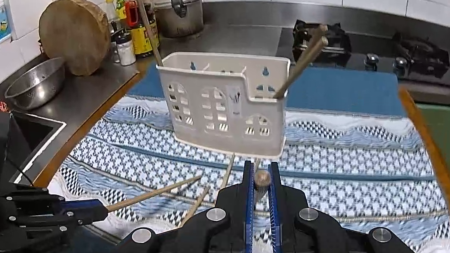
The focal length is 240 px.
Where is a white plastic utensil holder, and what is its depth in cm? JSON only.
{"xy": [226, 101], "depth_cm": 32.6}
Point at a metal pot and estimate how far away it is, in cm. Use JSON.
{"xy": [181, 12], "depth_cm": 77.6}
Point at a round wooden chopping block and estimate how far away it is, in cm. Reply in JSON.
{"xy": [74, 35], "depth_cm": 61.7}
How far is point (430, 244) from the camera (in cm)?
22.0
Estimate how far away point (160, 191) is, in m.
0.31
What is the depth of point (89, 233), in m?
0.25
